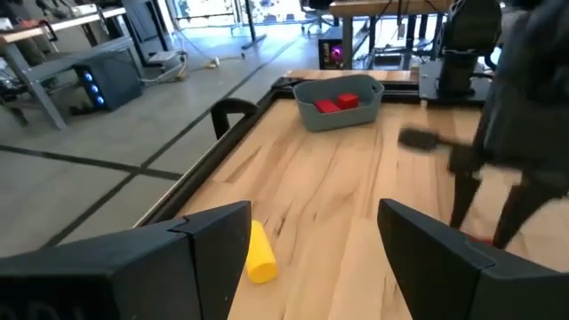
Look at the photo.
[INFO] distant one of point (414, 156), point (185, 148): point (185, 148)
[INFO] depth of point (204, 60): 3.9 m
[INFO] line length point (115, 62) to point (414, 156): 3.3 m
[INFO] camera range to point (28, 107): 2.7 m
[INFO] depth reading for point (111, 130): 2.6 m
